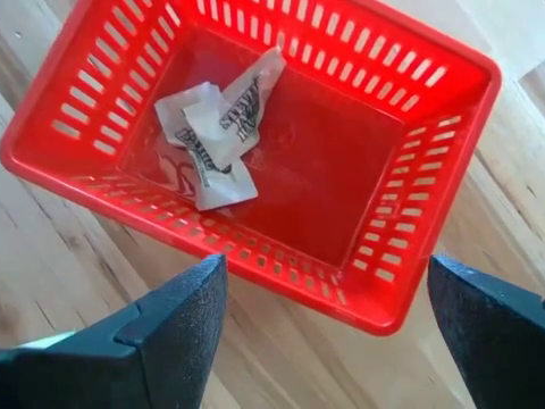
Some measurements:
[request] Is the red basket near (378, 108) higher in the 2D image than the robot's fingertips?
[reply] yes
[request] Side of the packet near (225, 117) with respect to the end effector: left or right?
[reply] left
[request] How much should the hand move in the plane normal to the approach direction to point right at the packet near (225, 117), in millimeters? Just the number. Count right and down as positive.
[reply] -45, -34
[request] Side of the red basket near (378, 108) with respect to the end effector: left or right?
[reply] right
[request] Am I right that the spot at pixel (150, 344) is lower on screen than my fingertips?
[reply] yes
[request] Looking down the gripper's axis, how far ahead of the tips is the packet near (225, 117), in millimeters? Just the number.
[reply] 82
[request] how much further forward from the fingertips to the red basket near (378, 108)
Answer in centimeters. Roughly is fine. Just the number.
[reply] 10
